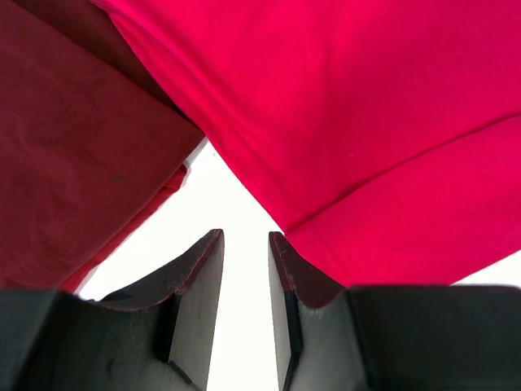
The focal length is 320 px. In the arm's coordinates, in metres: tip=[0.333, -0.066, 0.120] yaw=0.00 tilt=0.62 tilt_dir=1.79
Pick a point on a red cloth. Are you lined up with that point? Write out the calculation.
Red cloth: pixel (364, 118)
Spot straight below the gripper: (270, 188)
Offset right in the image ~ 0.064 m
Offset up in the image ~ 0.052 m
Image right, in the arm's axes = (cos(yaw), sin(yaw)) = (cos(0.00), sin(0.00)) = (1.000, 0.000)
Image up, in the arm's axes = (-sin(yaw), cos(yaw)) = (0.000, 1.000)
Move = offset right * image right + offset up * image up = 0.064 * (1.000, 0.000) + 0.052 * (0.000, 1.000) = (0.064, 0.052) m
Goal = tip + move = (0.333, -0.066) + (0.064, 0.052) = (0.397, -0.014) m
Length of the move = sqrt(0.064**2 + 0.052**2) = 0.082 m
Lined up (within 0.02 m)? 0.082 >= 0.02, so no
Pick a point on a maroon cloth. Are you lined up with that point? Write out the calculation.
Maroon cloth: pixel (91, 147)
Spot straight below the gripper: (270, 188)
Offset right in the image ~ -0.116 m
Offset up in the image ~ 0.033 m
Image right, in the arm's axes = (cos(yaw), sin(yaw)) = (cos(0.00), sin(0.00)) = (1.000, 0.000)
Image up, in the arm's axes = (-sin(yaw), cos(yaw)) = (0.000, 1.000)
Move = offset right * image right + offset up * image up = -0.116 * (1.000, 0.000) + 0.033 * (0.000, 1.000) = (-0.116, 0.033) m
Goal = tip + move = (0.333, -0.066) + (-0.116, 0.033) = (0.217, -0.033) m
Length of the move = sqrt((-0.116)**2 + 0.033**2) = 0.121 m
Lined up (within 0.02 m)? 0.121 >= 0.02, so no
